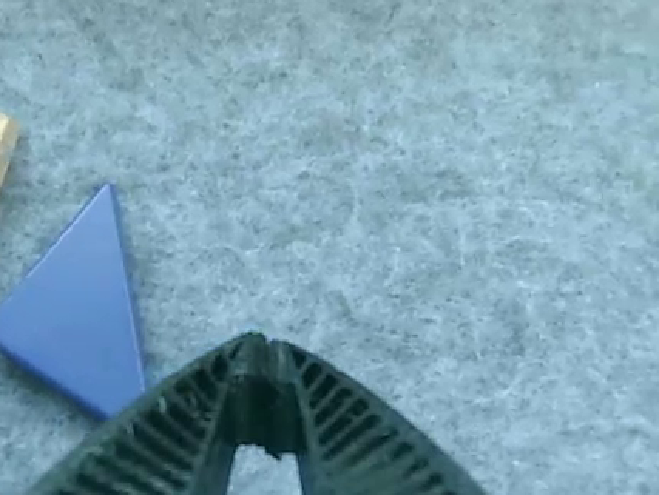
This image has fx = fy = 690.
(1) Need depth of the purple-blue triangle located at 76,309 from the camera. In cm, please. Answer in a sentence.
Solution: The depth of the purple-blue triangle located at 76,309 is 15.8 centimeters.
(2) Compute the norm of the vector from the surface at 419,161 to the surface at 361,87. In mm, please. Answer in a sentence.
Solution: The straight-line distance between the surface at 419,161 and the surface at 361,87 is 28 millimeters.
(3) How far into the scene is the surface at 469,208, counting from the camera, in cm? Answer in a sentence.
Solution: From where the picture was taken, the surface at 469,208 is about 18.9 centimeters away.
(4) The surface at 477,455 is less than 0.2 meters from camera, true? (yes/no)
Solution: Yes
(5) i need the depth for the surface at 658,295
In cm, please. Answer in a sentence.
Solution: The surface at 658,295 has a depth from the camera of 18.6 centimeters.
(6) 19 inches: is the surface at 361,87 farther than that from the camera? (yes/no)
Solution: No
